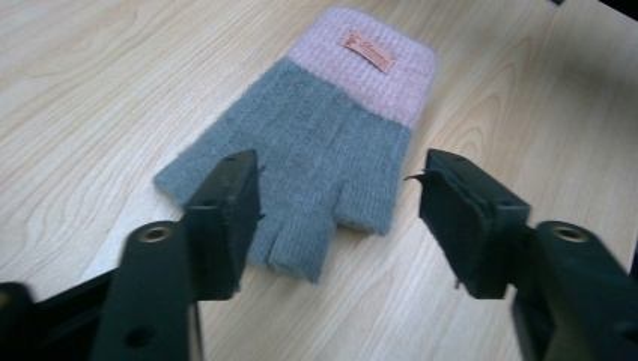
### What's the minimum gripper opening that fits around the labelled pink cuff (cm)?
4.7

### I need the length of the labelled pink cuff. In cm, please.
8.1

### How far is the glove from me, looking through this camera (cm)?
19.4

